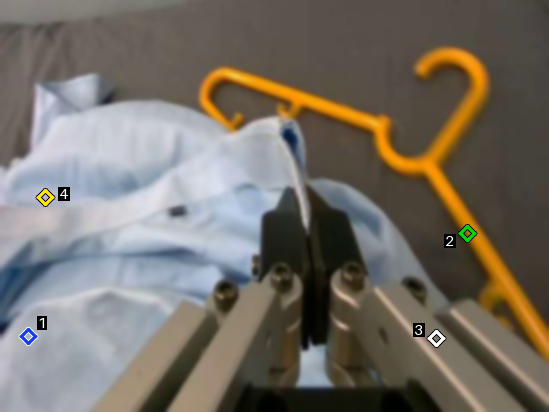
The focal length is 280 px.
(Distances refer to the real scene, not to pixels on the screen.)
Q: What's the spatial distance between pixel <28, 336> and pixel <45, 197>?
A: 12.1cm
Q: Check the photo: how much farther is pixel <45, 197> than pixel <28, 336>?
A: 7.5cm
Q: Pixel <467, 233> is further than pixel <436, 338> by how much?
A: 14.0cm
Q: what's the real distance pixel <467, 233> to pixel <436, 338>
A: 17.7cm
